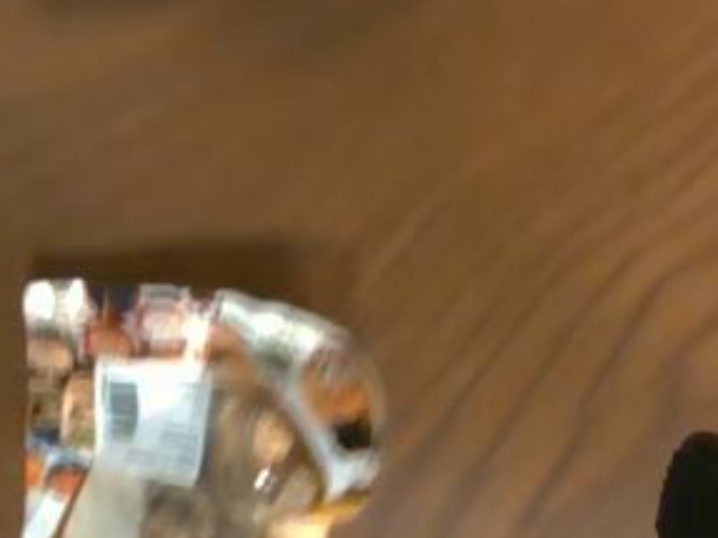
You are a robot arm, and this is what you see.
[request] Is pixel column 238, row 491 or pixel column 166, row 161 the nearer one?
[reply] Pixel column 238, row 491
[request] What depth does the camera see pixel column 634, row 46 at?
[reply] 33.5 centimeters
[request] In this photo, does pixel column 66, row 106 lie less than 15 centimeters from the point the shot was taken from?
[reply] No
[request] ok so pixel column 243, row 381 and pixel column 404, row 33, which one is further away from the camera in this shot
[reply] Pixel column 404, row 33
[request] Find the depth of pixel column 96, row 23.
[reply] 31.7 centimeters
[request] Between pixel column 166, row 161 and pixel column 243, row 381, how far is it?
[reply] 9.6 centimeters
